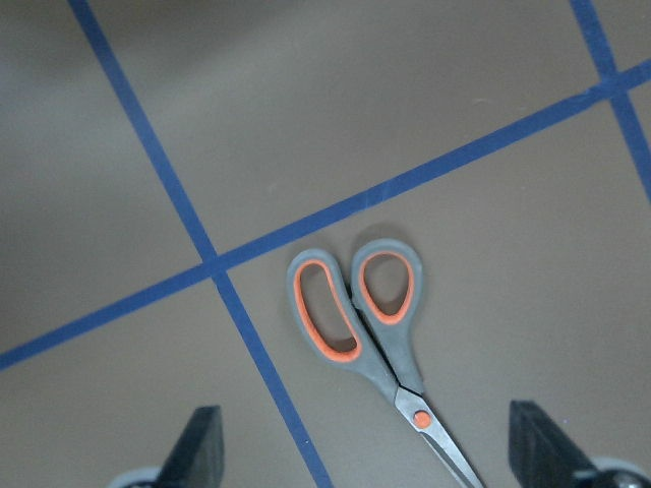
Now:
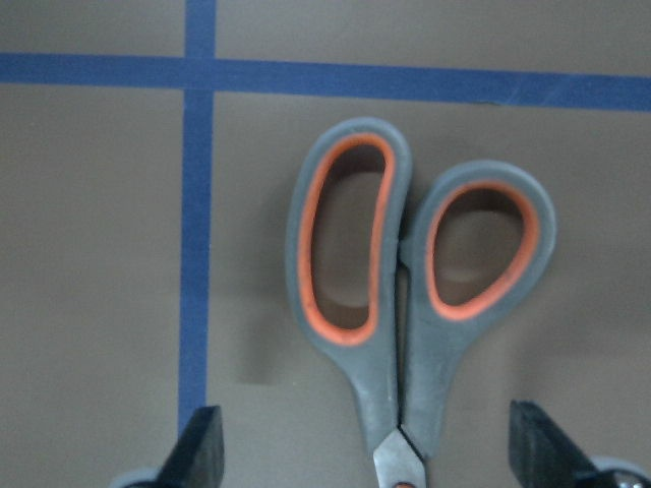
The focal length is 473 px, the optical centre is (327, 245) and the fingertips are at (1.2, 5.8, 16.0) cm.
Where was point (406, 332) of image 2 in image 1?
[378, 339]
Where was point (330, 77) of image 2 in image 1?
[278, 236]
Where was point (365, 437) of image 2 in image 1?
[386, 399]
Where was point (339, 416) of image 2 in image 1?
[370, 394]
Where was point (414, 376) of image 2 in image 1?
[392, 358]
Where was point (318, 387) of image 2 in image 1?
[353, 386]
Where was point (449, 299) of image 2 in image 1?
[391, 312]
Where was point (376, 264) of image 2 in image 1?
[345, 316]
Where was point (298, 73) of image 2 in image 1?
[261, 242]
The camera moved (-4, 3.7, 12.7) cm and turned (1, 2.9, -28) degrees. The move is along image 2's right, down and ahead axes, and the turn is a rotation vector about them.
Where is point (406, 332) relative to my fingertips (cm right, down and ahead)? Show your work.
Same point in image 1: (378, 339)
Lens distortion: small
Corrected for the turn = (378, 339) rotated by (-1, -2.9, 28) degrees = (303, 354)
Parallax in x = 303 - 406 = -103 px
Pixels from centre = 303 - 327 = -24 px
Depth = (focal length × move right - pixels from centre × move ahead) / parallax = (473 × (-4) - (-24) × 12.7) / (-103) = (-1892 - (-304.8)) / (-103) = -1587.2 / (-103) = 15.4 cm
Right of the camera = (x - centre x) × depth / focal length = (406 - 327) × 15.4 / 473 = 2.6 cm
Down from the camera = (y - centre y) × depth / focal length = (332 - 245) × 15.4 / 473 = 2.8 cm
Offset = (right, down, depth) - fingertips = (2.6, 2.8, 15.4) - (1.2, 5.8, 16.0) = (1.4, -3.0, -0.6) cm
Is that point where the fingertips would close? no
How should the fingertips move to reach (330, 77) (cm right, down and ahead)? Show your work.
Same point in image 1: (278, 236)
Lens distortion: small
Corrected for the turn = (278, 236) rotated by (-1, -2.9, 28) degrees = (263, 216)
Parallax in y = 216 - 77 = 139 px
Pixels from centre = 216 - 245 = -29 px
Depth = (focal length × move down - pixels from centre × move ahead) / parallax = (473 × 3.7 - (-29) × 12.7) / 139 = (1750.1 - (-368.3)) / 139 = 2118.4 / 139 = 15.2 cm
Right of the camera = (x - centre x) × depth / focal length = (330 - 327) × 15.2 / 473 = 0.1 cm
Down from the camera = (y - centre y) × depth / focal length = (77 - 245) × 15.2 / 473 = -5.4 cm
Offset = (right, down, depth) - fingertips = (0.1, -5.4, 15.2) - (1.2, 5.8, 16.0) = (-1.1, -11.2, -0.8) cm
Is that point where the fingertips would close? no
